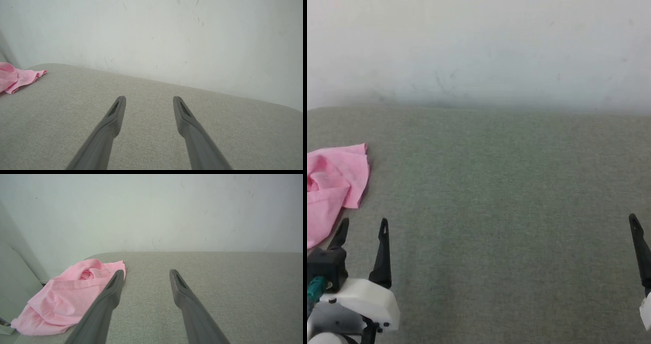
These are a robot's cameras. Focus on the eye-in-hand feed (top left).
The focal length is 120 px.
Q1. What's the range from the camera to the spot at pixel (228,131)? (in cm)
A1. 27.7

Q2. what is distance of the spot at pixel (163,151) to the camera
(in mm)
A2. 224

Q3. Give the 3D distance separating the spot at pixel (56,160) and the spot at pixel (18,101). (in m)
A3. 0.231

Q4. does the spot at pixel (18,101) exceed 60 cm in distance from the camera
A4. No

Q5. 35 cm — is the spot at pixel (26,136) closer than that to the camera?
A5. Yes

